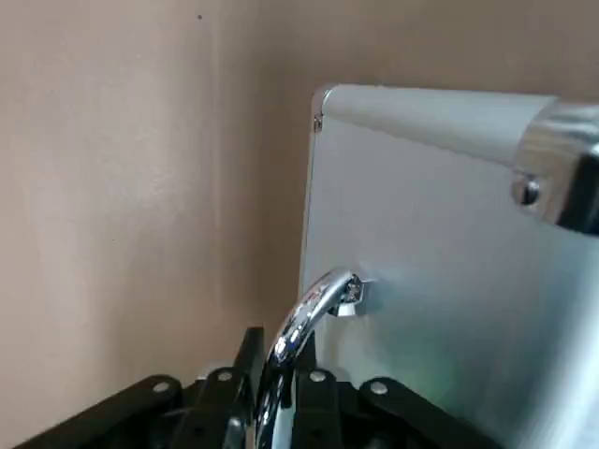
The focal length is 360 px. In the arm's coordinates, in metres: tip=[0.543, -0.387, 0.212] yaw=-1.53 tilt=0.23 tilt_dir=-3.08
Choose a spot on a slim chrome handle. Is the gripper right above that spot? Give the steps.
Slim chrome handle: at (301, 328)
Spot straight below the gripper: (281, 347)
Offset right in the image ≈ 0.009 m
Offset up in the image ≈ 0.016 m
Image right, in the arm's axes = (cos(yaw), sin(yaw)) = (cos(-1.53), sin(-1.53)) = (0.041, -0.999)
Image up, in the arm's axes = (-sin(yaw), cos(yaw)) = (0.999, 0.041)
Move = offset right · image right + offset up · image up = 0.009 · (0.041, -0.999) + 0.016 · (0.999, 0.041) = (0.016, -0.008) m
Goal = tip + move = (0.543, -0.387) + (0.016, -0.008) = (0.559, -0.395) m
Distance to move = √(0.016² + (-0.008)²) = 0.018 m
Lined up (within 0.02 m)? 0.018 < 0.02, so yes
